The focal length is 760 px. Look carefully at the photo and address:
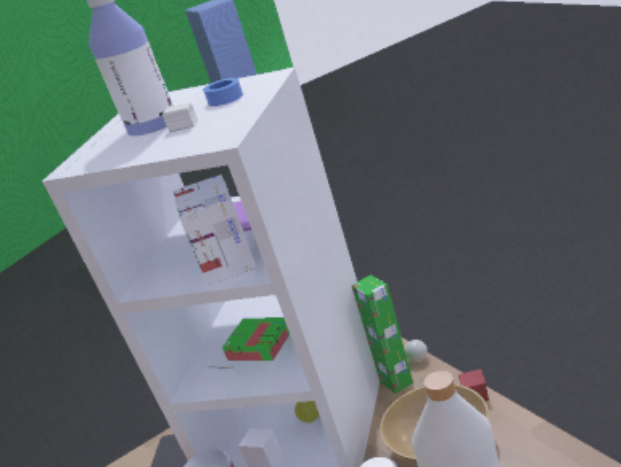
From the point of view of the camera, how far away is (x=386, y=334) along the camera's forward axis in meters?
1.20

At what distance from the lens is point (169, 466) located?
48.54 inches

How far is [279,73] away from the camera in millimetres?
1081

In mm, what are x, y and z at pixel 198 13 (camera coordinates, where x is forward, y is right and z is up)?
(2703, -363, 719)

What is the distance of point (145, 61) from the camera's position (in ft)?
3.16

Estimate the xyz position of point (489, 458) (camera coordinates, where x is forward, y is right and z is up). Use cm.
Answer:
(77.1, 18.9, -23.7)

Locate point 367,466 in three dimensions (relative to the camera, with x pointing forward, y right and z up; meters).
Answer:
(0.925, 0.070, -0.291)

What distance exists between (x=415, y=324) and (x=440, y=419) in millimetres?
2100

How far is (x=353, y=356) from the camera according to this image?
115.2 cm

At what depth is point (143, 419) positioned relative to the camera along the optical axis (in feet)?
9.15

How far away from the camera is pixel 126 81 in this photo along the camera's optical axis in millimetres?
959

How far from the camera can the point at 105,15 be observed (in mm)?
943

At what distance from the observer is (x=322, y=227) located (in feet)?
3.61
